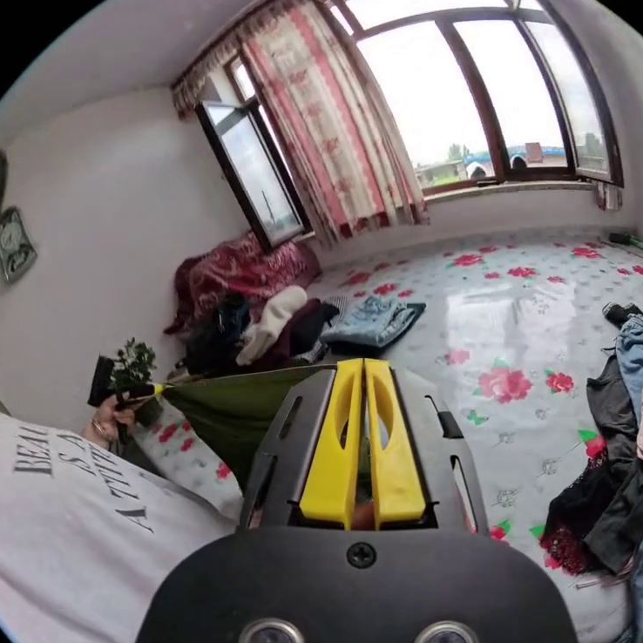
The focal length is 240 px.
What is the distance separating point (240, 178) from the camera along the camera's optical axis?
1615 mm

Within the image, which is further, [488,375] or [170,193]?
[170,193]

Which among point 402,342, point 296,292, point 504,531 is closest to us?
point 504,531

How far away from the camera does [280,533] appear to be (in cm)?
4.2

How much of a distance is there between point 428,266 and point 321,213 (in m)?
0.90

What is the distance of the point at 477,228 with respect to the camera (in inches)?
56.44

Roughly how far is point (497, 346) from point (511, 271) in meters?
0.62

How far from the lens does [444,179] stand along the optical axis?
5.113ft

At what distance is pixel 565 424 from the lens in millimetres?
319

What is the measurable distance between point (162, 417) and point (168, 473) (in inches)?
19.75

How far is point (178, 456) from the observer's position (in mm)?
797

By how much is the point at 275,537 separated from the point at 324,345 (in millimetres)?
944

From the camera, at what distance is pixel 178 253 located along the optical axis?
1.72 m

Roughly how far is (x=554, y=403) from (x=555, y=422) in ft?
0.18

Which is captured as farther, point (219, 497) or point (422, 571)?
point (219, 497)

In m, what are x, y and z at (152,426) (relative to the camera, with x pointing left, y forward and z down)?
(0.967, 1.111, 0.528)

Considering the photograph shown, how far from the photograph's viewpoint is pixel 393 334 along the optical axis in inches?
31.99

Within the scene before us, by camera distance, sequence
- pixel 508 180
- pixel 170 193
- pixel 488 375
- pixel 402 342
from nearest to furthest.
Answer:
pixel 488 375 < pixel 402 342 < pixel 508 180 < pixel 170 193

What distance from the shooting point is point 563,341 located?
19.69 inches

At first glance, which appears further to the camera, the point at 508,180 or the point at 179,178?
the point at 179,178

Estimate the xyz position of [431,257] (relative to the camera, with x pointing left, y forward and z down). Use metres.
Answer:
(-0.694, 1.472, -0.435)

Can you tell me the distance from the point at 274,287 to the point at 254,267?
20.2 cm

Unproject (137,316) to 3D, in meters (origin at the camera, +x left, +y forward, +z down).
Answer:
(1.264, 1.447, -0.087)
